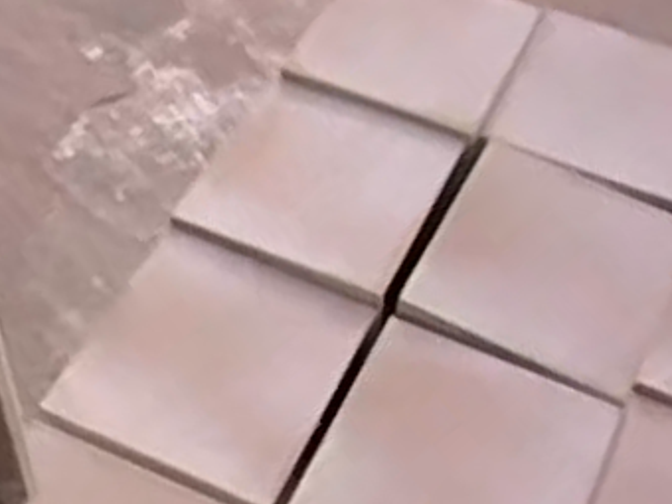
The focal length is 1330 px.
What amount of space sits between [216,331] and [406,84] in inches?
7.19

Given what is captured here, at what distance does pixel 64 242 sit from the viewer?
133.1 cm

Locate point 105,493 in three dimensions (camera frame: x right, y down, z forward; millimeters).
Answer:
(-93, 97, 540)

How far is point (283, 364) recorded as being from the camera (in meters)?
0.575

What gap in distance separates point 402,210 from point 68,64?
956 millimetres

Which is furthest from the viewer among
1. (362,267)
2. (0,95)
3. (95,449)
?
(0,95)

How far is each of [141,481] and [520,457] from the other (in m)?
0.156

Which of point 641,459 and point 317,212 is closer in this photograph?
point 641,459

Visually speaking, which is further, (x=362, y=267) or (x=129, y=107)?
(x=129, y=107)

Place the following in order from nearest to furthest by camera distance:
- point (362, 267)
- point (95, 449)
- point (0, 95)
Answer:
point (95, 449) → point (362, 267) → point (0, 95)

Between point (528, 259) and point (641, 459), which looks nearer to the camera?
point (641, 459)

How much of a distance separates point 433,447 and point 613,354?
0.314ft

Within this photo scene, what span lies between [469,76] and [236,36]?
881 millimetres

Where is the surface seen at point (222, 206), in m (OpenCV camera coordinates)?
(-0.054, -0.022, 0.631)

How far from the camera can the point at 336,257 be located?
2.019ft

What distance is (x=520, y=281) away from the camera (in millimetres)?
612

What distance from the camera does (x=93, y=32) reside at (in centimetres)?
154.6

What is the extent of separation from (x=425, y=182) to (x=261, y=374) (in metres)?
0.134

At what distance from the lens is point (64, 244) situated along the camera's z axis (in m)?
1.331

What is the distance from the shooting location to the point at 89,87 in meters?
1.484

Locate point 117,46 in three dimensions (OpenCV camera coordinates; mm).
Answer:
(-253, -238, 1530)

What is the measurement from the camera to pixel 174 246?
2.019ft

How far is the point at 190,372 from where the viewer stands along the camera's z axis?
57.4 centimetres
